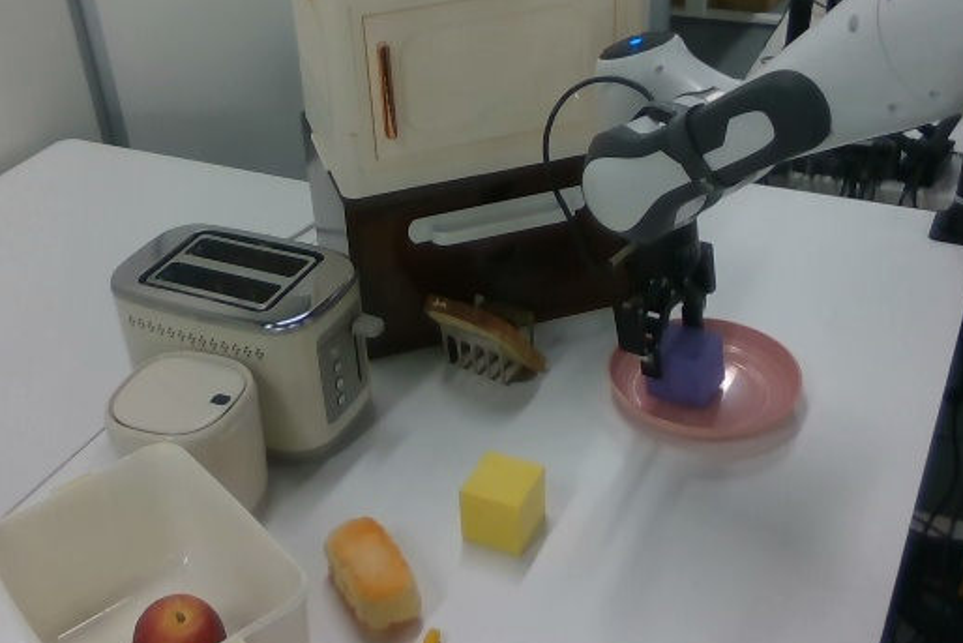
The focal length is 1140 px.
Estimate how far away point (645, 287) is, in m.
1.127
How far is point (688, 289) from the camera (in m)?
1.160
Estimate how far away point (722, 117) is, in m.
0.829
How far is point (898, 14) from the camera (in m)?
0.719
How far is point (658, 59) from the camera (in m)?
0.996
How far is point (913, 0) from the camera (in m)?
0.708
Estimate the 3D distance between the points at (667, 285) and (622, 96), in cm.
22.0
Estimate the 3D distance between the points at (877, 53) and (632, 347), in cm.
46.3
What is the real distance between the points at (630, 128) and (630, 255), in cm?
20.7
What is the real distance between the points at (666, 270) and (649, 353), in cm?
9.5
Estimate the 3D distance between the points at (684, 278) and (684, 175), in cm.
29.1
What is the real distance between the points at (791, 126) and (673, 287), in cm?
36.6
